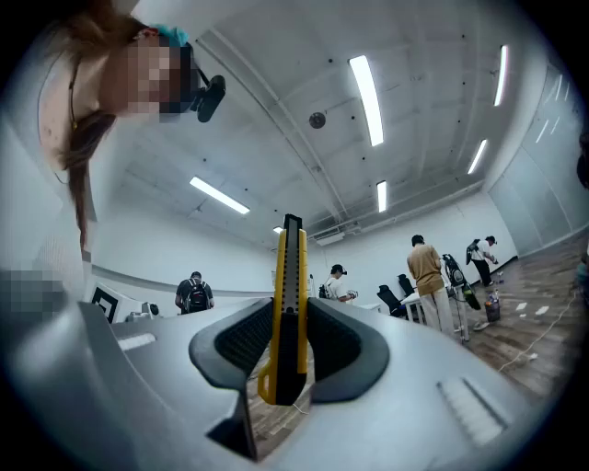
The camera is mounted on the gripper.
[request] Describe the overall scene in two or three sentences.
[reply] A wide fisheye view shows a bright indoor room with pale walls, a wooden floor and long ceiling lights. Several people are standing around the room, some wearing backpacks, and a person leans in close at the upper left. In the foreground, dark gripper jaws surround a yellow and black tool.
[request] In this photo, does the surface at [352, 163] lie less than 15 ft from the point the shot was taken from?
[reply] Yes.
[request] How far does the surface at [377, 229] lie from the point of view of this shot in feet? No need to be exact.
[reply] 12
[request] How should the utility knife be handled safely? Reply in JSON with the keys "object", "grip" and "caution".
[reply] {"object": "utility knife", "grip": "hold it firmly by the handle", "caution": "keep the blade retracted when not cutting and point it away from people"}
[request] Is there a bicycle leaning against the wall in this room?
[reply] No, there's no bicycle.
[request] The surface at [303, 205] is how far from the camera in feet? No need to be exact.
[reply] 11
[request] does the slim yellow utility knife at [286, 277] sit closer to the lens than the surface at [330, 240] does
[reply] Yes.
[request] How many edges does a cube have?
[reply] A cube has twelve edges.
